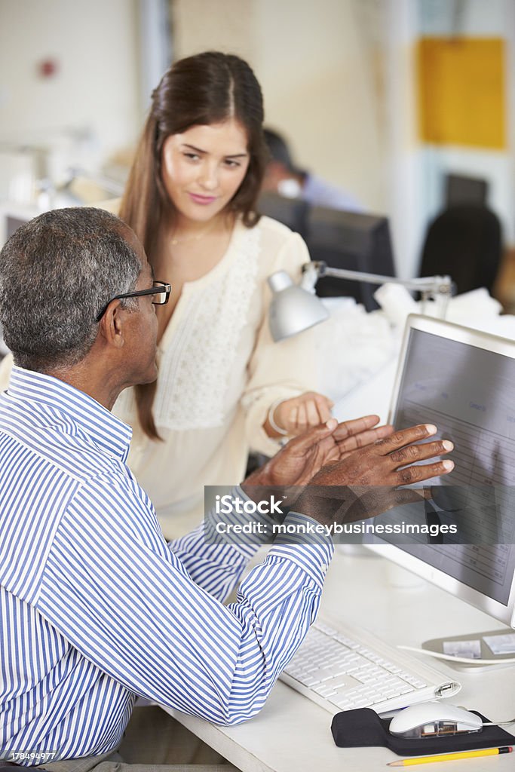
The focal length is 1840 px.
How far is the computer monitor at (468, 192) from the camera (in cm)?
798.1
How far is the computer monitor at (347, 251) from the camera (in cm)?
361.4
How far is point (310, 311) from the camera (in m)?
2.889
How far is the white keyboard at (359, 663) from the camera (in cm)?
244.1
